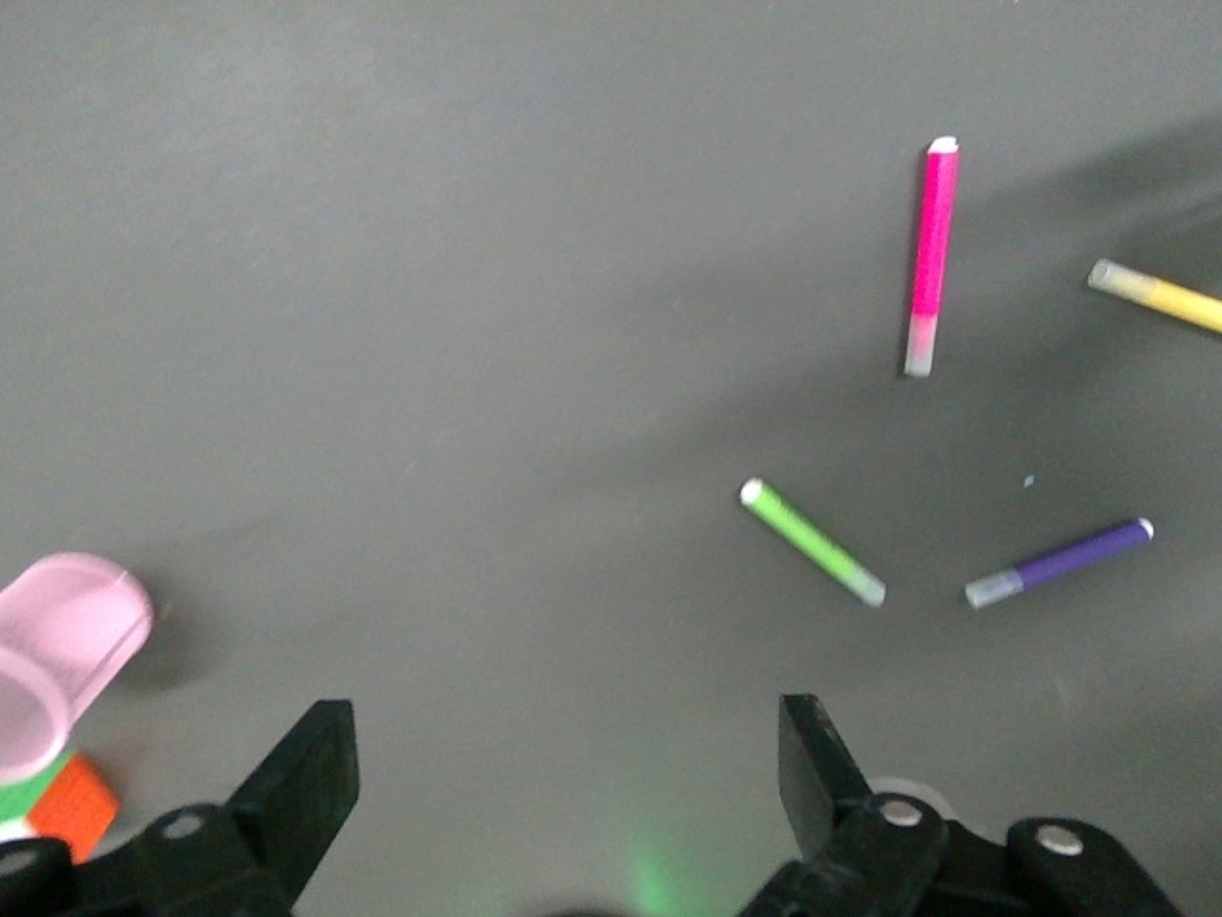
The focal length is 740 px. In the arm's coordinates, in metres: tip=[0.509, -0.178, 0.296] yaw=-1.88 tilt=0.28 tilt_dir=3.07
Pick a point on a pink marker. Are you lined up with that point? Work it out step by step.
Pink marker: at (944, 151)
Where the gripper would land: (564, 395)
Error right in the picture ≈ 0.214 m
Error up in the picture ≈ 0.131 m
Picture right, in the arm's axes = (cos(yaw), sin(yaw)) = (cos(-1.88), sin(-1.88)) = (-0.304, -0.953)
Picture up, in the arm's axes = (-sin(yaw), cos(yaw)) = (0.953, -0.304)
Move = error right × picture right + error up × picture up = 0.214 × (-0.304, -0.953) + 0.131 × (0.953, -0.304) = (0.060, -0.244) m
Goal = tip + move = (0.509, -0.178) + (0.060, -0.244) = (0.569, -0.422) m
Distance to move = √(0.060² + (-0.244)²) = 0.251 m
Lined up (within 0.02 m)? 0.251 ≥ 0.02, so no
